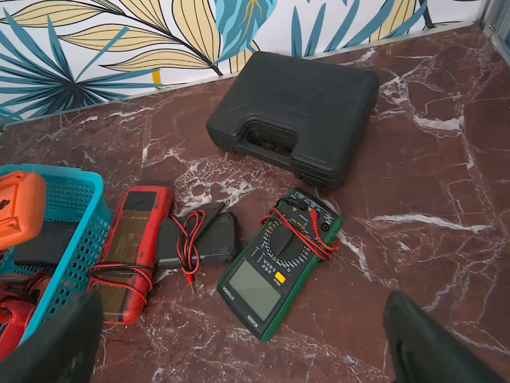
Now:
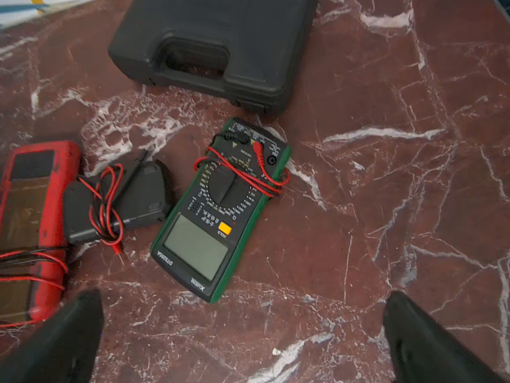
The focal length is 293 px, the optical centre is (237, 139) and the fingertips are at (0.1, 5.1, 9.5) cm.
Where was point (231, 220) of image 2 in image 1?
[285, 272]
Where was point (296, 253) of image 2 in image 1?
[340, 315]
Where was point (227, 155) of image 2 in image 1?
[288, 217]
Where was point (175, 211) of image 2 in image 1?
[240, 256]
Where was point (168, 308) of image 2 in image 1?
[225, 340]
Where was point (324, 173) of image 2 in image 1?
[371, 247]
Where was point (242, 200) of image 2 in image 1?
[296, 256]
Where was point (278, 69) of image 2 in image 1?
[336, 153]
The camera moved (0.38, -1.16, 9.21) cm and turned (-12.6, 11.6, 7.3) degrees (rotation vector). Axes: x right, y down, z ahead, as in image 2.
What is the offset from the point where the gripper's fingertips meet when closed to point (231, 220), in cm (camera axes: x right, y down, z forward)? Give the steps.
In image 1: (285, 272)
Lens distortion: small, but non-square pixels can throw off triangulation
Estimated depth: about 30.1 cm
Right of the camera: about -0.7 cm
Down from the camera: about 7.8 cm
From the fingertips = (right, down, depth) - fingertips = (-0.7, 7.8, 30.1) - (0.1, 5.1, 9.5) = (-0.8, 2.7, 20.6) cm
If I closed now, would that point be between the fingertips? no
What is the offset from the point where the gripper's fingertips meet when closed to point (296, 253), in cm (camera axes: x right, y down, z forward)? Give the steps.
In image 1: (340, 315)
Lens distortion: small, but non-square pixels can throw off triangulation
Estimated depth: about 30.8 cm
Right of the camera: about 6.2 cm
Down from the camera: about 11.3 cm
From the fingertips = (right, down, depth) - fingertips = (6.2, 11.3, 30.8) - (0.1, 5.1, 9.5) = (6.1, 6.2, 21.3) cm
If I closed now, would that point be between the fingertips? no
